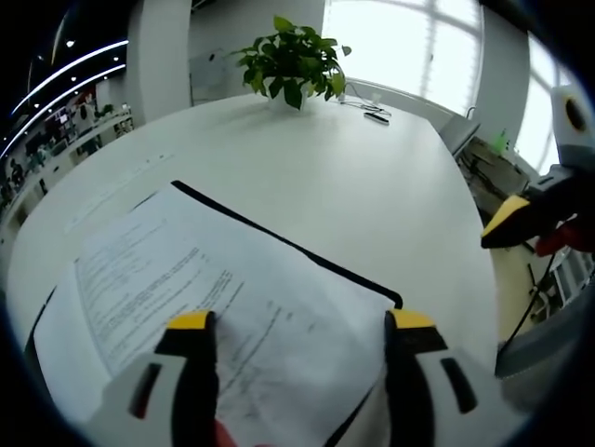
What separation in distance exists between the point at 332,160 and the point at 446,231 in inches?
8.41

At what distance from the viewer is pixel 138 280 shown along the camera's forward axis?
122 mm

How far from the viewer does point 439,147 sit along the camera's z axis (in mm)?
534

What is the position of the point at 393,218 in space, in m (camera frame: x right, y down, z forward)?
(0.114, -0.006, 0.219)

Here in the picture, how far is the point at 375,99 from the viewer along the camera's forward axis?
121.2 centimetres

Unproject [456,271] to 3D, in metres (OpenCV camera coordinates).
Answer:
(0.174, 0.053, 0.162)

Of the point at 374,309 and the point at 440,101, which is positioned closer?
the point at 374,309

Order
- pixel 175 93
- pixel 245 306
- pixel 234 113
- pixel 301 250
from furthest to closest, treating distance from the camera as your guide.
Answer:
pixel 175 93 → pixel 234 113 → pixel 301 250 → pixel 245 306

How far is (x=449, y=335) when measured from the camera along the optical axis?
11.2 cm

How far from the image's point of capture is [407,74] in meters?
1.366

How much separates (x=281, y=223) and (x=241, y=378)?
146 millimetres

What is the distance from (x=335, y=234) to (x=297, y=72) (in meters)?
0.552

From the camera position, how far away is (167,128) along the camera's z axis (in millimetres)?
485

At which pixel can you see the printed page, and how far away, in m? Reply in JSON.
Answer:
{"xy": [187, 270], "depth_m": 0.138}

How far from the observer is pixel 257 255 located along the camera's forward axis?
0.153m

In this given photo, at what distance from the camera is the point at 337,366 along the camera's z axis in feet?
0.301

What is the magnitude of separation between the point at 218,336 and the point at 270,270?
63 mm

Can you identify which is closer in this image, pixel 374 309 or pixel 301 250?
pixel 374 309
